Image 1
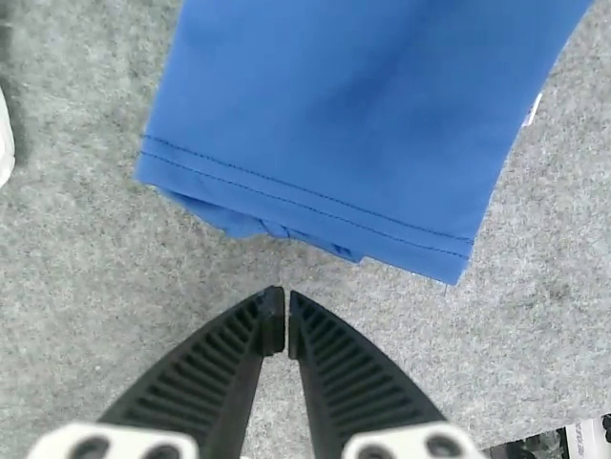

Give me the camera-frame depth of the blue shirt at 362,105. About 6.9 inches from the camera.
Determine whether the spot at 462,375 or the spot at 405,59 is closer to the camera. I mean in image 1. the spot at 405,59
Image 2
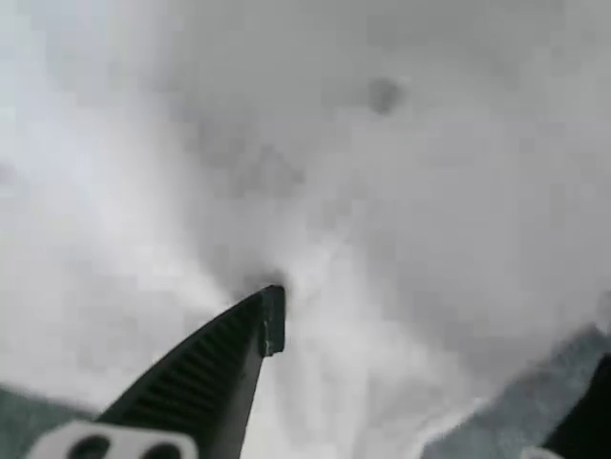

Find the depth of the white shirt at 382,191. Approximately 4.6 inches.
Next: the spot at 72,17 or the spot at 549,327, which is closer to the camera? Looks like the spot at 72,17.
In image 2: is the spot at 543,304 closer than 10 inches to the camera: yes
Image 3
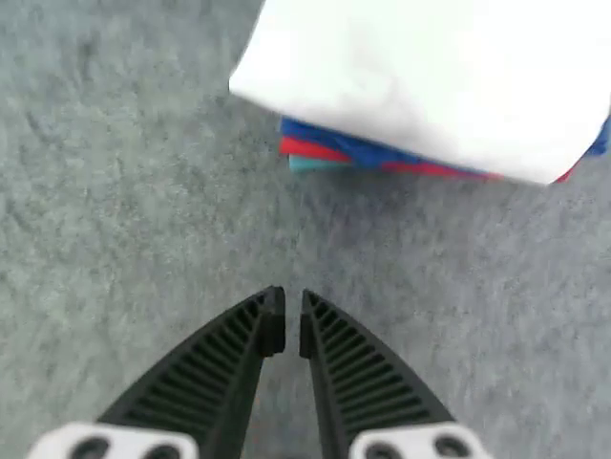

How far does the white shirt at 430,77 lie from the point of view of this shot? 6.6 inches from the camera.
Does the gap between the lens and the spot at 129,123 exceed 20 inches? no
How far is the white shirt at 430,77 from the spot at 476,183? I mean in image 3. About 3.5 inches.
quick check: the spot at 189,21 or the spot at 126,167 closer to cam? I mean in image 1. Closer: the spot at 189,21
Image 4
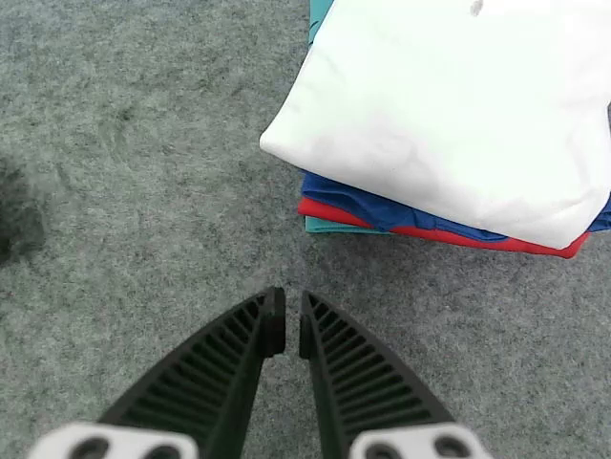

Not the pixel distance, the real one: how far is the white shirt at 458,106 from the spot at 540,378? That's roughly 5.6 inches.
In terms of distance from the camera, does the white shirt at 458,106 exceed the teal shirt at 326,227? no
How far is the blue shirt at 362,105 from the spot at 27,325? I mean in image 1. It's about 8.8 inches.
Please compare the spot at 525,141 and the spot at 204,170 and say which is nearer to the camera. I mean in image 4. The spot at 525,141 is nearer the lens.
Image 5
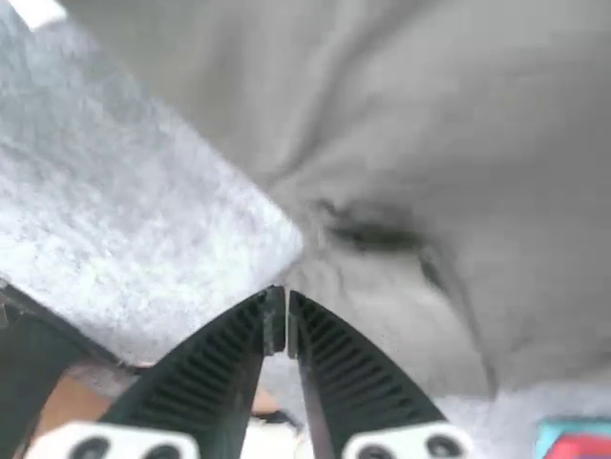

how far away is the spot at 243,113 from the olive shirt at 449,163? Around 2.9 inches, point to point.
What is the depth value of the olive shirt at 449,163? I'd say 6.1 inches.
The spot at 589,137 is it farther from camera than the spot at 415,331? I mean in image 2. no
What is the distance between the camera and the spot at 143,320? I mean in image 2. Maybe 5.5 inches.
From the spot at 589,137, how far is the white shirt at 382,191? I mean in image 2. 2.1 inches
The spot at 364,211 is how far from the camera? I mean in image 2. I'd estimate 4.7 inches.
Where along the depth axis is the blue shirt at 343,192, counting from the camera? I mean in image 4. 8.0 inches, roughly.
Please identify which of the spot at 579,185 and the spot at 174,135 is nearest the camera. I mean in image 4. The spot at 579,185.
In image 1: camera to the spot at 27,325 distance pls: About 9.7 inches.
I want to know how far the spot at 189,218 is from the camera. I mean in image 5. 7.1 inches.
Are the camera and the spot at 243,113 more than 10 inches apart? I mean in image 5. no
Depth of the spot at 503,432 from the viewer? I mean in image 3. 8.7 inches from the camera.
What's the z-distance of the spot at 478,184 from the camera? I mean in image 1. The depth is 6.8 inches.
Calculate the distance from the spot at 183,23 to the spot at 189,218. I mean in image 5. Just about 3.0 inches.
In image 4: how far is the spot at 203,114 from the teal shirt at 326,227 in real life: approx 4.1 inches
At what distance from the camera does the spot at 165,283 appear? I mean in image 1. The spot at 165,283 sits about 9.7 inches away.
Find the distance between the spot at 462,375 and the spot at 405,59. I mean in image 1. roughly 8.0 inches
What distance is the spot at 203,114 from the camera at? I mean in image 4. Around 10.2 inches.
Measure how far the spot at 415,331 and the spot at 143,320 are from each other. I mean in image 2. Estimated: 3.4 inches.
